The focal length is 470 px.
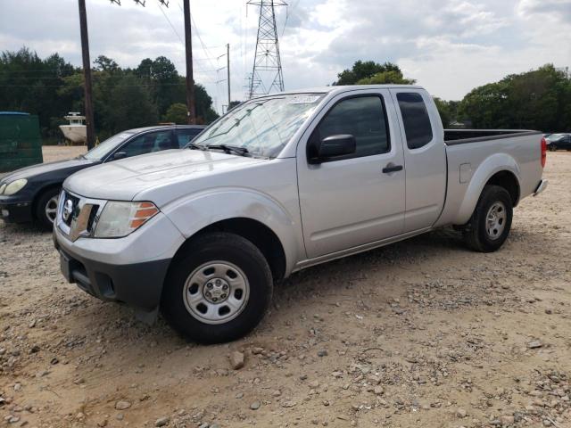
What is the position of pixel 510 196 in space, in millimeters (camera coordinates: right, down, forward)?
(2735, -211, 5758)

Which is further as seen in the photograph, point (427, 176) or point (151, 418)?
point (427, 176)

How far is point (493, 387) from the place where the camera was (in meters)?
2.84

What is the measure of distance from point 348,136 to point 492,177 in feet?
8.98

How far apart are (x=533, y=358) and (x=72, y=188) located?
11.4 ft

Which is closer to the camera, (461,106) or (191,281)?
(191,281)

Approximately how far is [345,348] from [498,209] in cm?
309

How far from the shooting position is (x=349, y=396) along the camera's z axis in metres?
2.79

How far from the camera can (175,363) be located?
126 inches

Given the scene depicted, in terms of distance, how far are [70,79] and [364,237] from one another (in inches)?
3327

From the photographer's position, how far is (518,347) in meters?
3.30

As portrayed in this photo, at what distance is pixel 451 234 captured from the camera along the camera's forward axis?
6199 mm

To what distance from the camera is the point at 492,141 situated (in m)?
5.32

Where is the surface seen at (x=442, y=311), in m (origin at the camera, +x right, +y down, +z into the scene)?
(1.29, 0.80, 3.90)

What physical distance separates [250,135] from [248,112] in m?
0.57

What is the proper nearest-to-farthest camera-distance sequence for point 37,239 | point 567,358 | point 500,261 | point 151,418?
point 151,418, point 567,358, point 500,261, point 37,239

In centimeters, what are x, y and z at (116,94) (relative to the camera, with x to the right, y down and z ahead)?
(-2504, -1764, 7025)

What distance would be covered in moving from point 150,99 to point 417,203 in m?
77.5

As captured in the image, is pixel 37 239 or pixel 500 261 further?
pixel 37 239

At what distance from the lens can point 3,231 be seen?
7.29 m

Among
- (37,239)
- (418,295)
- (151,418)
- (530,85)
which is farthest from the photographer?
(530,85)

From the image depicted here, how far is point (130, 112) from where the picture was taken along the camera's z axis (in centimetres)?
7131

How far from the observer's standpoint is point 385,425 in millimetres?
2529
